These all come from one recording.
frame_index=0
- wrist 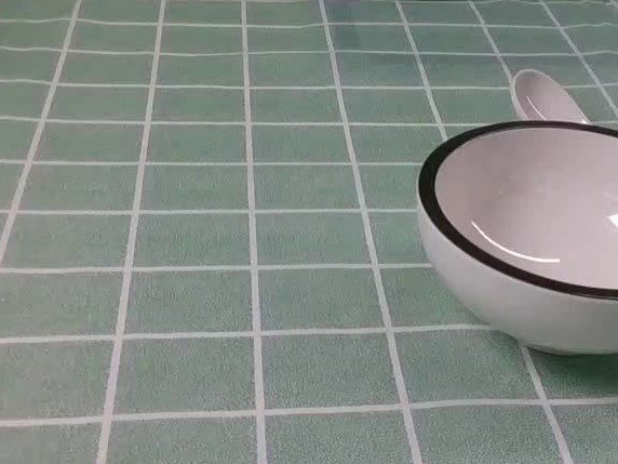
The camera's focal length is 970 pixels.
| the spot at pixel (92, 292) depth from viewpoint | 37 centimeters |
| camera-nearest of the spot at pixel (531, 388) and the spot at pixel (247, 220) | The spot at pixel (531, 388) |
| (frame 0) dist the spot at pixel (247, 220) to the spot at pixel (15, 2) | 26 centimeters |
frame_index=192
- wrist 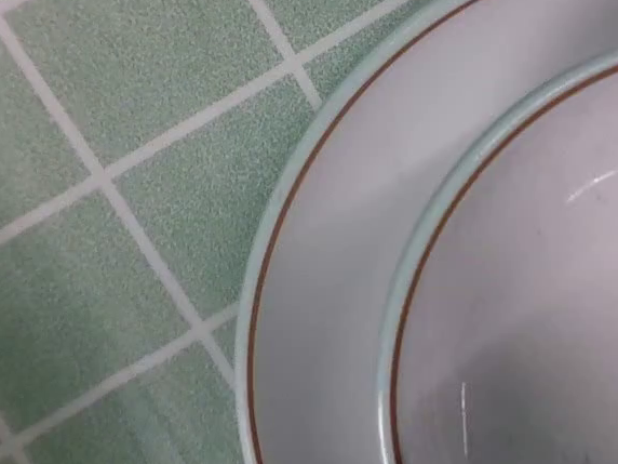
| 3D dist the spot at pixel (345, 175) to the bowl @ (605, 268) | 6 centimeters |
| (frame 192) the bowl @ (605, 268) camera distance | 20 centimeters |
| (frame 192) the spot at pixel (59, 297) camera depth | 21 centimeters |
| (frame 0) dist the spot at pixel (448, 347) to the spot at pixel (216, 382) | 8 centimeters |
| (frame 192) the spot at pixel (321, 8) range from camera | 21 centimeters |
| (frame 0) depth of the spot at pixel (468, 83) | 52 centimeters |
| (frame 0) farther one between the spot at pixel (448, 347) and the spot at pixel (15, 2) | The spot at pixel (15, 2) |
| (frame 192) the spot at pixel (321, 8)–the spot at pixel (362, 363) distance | 8 centimeters |
